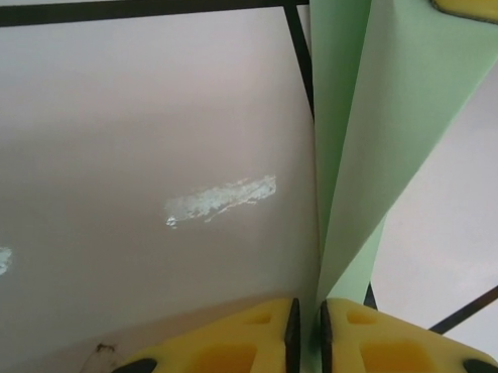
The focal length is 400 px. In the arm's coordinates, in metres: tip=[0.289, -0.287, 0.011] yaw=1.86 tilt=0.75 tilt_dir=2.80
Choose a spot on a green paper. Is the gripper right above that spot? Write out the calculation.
Green paper: pixel (387, 78)
Spot straight below the gripper: (303, 313)
Offset right in the picture ≈ 0.006 m
Offset up in the picture ≈ 0.052 m
Picture right, in the arm's axes = (cos(yaw), sin(yaw)) = (cos(1.86), sin(1.86)) = (-0.285, 0.958)
Picture up, in the arm's axes = (-sin(yaw), cos(yaw)) = (-0.958, -0.285)
Move = offset right * picture right + offset up * picture up = 0.006 * (-0.285, 0.958) + 0.052 * (-0.958, -0.285) = (-0.052, -0.009) m
Goal = tip + move = (0.289, -0.287) + (-0.052, -0.009) = (0.237, -0.296) m
Distance to move = sqrt((-0.052)^2 + (-0.009)^2) = 0.053 m
Lined up (within 0.02 m)? 0.053 >= 0.02, so no
